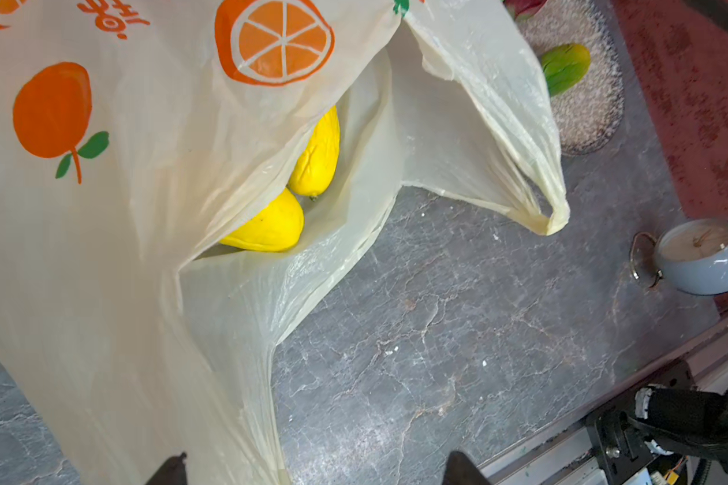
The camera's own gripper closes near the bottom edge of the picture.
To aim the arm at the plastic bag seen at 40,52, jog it 124 millimetres left and 85 millimetres up.
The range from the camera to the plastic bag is 175 millimetres.
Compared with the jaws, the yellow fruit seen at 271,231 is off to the left.
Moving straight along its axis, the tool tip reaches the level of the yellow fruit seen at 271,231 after 188 millimetres.
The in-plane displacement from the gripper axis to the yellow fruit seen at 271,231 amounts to 30 millimetres left and 22 millimetres down.
